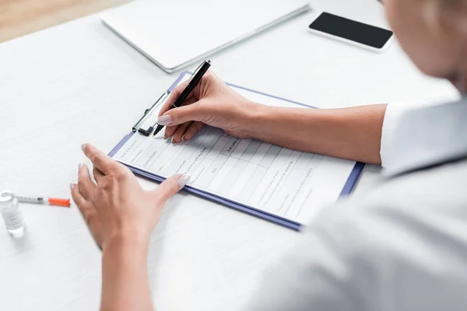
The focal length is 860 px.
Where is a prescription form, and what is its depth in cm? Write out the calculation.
Pixel: (244, 168)
Opposite edges: (124, 145), (342, 186)
Size in pixels = sqrt((342 - 124)**2 + (186 - 145)**2) = 222 px
True size ~ 29.0 cm
Depth = focal length * true size / size in pixels = 860 * 29.0 / 222 = 112.3 cm
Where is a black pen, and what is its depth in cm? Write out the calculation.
Pixel: (188, 89)
Opposite edges: (152, 136), (209, 61)
Size in pixels = sqrt((209 - 152)**2 + (136 - 61)**2) = 94 px
True size ~ 13.3 cm
Depth = focal length * true size / size in pixels = 860 * 13.3 / 94 = 121.7 cm
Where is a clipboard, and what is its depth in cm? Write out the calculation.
Pixel: (222, 199)
Opposite edges: (124, 136), (344, 197)
Size in pixels = sqrt((344 - 124)**2 + (197 - 136)**2) = 228 px
True size ~ 28.9 cm
Depth = focal length * true size / size in pixels = 860 * 28.9 / 228 = 109.0 cm
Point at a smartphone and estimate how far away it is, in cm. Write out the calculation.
Pixel: (352, 32)
Opposite edges: (311, 22), (391, 41)
Size in pixels = sqrt((391 - 311)**2 + (41 - 22)**2) = 82 px
True size ~ 13.1 cm
Depth = focal length * true size / size in pixels = 860 * 13.1 / 82 = 137.4 cm
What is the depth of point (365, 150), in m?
1.121
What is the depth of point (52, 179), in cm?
113.2
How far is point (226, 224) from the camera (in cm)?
106.4
